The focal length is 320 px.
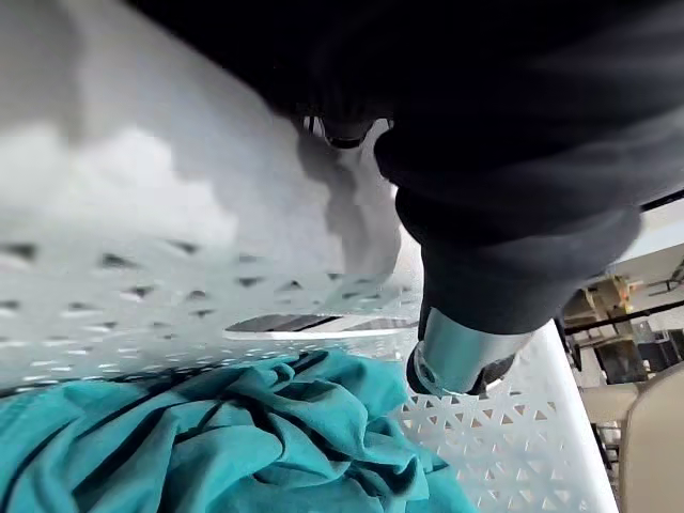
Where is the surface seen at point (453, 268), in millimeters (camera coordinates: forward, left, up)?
(65, -21, 0)

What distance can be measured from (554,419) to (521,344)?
13.8 centimetres

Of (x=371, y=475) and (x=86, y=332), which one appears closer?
(x=86, y=332)

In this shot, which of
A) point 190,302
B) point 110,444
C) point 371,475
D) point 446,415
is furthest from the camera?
point 446,415

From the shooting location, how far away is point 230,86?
61mm

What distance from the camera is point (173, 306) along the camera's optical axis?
0.245 ft

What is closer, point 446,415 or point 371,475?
point 371,475

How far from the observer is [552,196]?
0.154 feet

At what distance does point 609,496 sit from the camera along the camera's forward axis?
0.510ft

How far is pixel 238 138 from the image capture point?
0.061 m

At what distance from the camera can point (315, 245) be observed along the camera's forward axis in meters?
0.071

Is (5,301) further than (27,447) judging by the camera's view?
No

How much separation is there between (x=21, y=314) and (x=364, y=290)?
0.070m

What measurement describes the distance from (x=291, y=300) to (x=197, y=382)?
0.077m

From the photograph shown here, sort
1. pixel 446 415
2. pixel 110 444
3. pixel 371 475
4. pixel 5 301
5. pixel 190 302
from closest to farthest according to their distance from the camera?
pixel 5 301 → pixel 190 302 → pixel 110 444 → pixel 371 475 → pixel 446 415

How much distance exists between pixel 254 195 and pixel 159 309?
36 mm

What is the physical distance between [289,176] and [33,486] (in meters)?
0.120

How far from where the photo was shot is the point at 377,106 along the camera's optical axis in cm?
5.9

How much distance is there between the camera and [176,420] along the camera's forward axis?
115 millimetres

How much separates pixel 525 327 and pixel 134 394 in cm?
13.6

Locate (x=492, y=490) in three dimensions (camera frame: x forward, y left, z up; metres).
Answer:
(0.185, -0.081, -0.126)

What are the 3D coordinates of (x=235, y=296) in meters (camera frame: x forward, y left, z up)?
(0.076, 0.027, -0.007)

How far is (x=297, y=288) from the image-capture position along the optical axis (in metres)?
0.079
